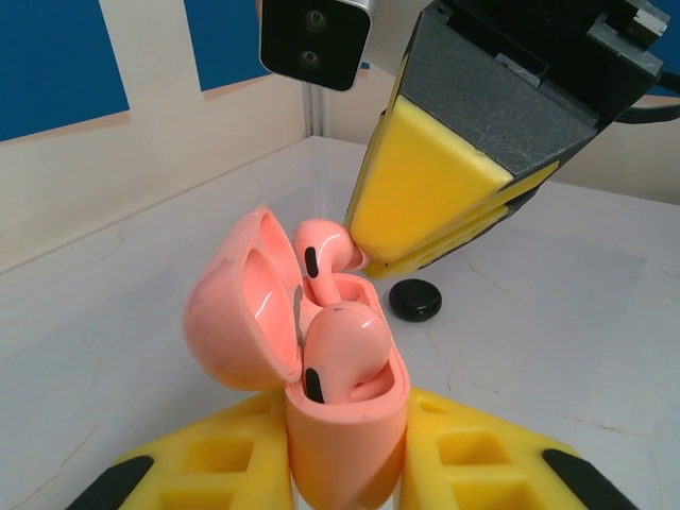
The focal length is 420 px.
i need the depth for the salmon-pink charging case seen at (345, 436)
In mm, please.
64mm

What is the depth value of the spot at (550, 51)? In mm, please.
120mm

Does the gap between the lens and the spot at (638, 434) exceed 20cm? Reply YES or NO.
YES

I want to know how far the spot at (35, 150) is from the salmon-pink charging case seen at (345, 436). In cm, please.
57.5cm

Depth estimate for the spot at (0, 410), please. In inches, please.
12.3in

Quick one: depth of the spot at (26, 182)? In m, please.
0.487m

